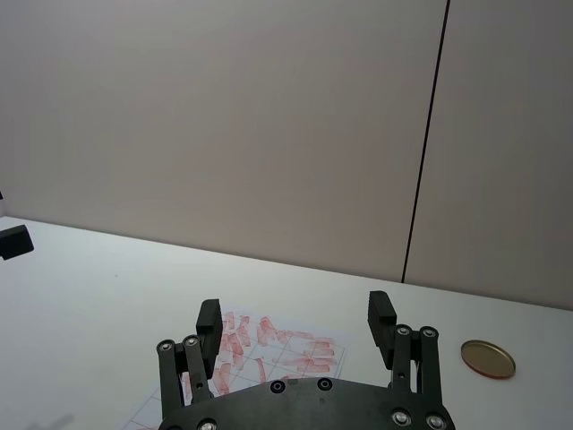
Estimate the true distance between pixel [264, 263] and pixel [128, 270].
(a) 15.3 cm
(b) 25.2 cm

b

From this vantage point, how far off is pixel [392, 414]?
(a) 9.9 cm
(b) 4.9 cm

a

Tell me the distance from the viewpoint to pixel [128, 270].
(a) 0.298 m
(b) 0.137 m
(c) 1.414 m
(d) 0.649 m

d

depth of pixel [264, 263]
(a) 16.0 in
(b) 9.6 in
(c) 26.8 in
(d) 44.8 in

c

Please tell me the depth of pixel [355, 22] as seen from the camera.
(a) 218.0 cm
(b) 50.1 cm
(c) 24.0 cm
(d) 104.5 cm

b

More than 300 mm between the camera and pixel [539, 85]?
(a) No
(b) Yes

b

